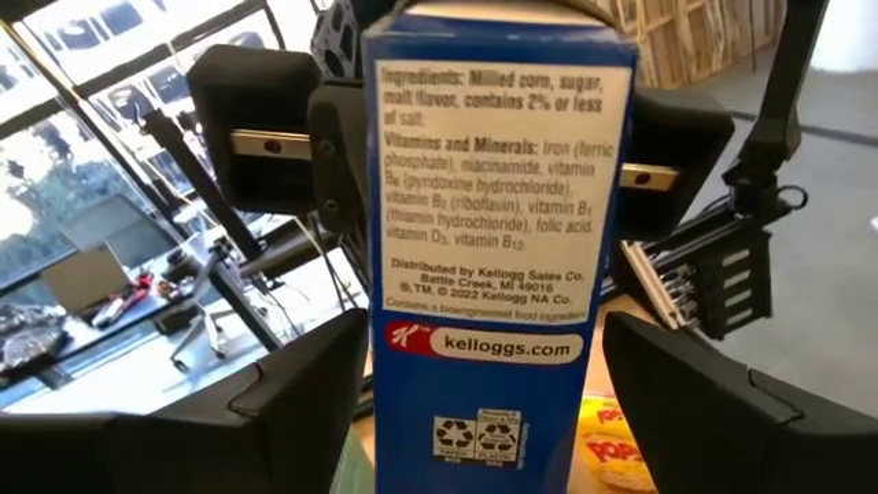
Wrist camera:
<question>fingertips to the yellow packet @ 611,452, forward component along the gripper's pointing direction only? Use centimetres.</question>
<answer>25.2 centimetres or so.</answer>
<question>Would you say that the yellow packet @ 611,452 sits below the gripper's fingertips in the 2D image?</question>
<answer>Yes.</answer>
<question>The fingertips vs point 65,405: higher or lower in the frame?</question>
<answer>In the frame, the fingertips appear higher than point 65,405.</answer>
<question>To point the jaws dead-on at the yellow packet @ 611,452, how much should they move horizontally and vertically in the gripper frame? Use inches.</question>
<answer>It's 6.2 inches to the right and 11.2 inches down.</answer>
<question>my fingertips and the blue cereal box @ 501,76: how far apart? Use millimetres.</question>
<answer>Around 62 millimetres, I'd say.</answer>
